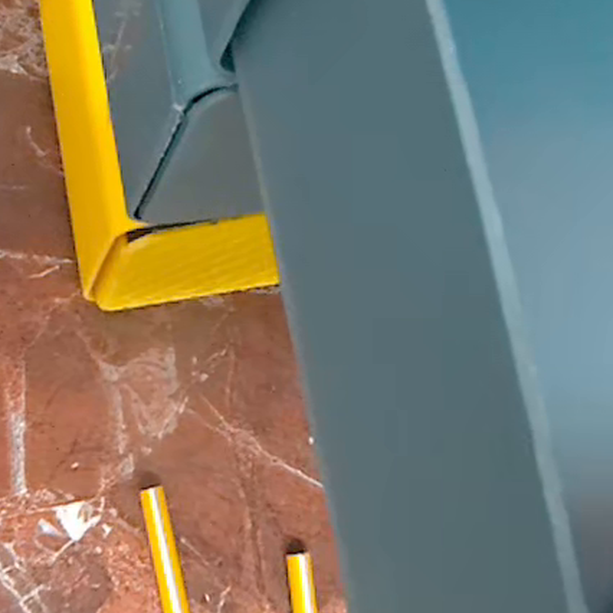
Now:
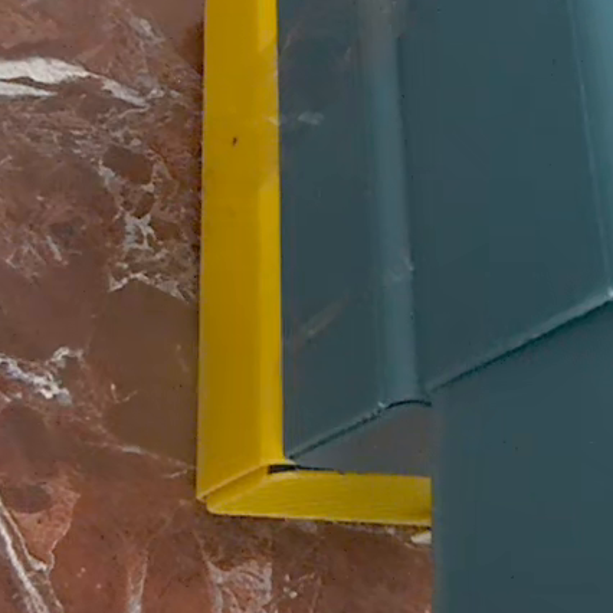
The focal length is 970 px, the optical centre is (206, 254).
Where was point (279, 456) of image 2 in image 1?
[127, 217]
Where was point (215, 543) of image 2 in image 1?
[103, 338]
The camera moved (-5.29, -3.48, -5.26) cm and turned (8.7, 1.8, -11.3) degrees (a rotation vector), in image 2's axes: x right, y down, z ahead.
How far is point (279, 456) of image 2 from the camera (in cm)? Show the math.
Match in image 1: (127, 217)
Lens distortion: small, but non-square pixels can throw off triangulation
Depth ≈ 28.8 cm
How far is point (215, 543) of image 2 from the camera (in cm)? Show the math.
Match in image 1: (103, 338)
Lens distortion: small, but non-square pixels can throw off triangulation
Depth ≈ 34.7 cm
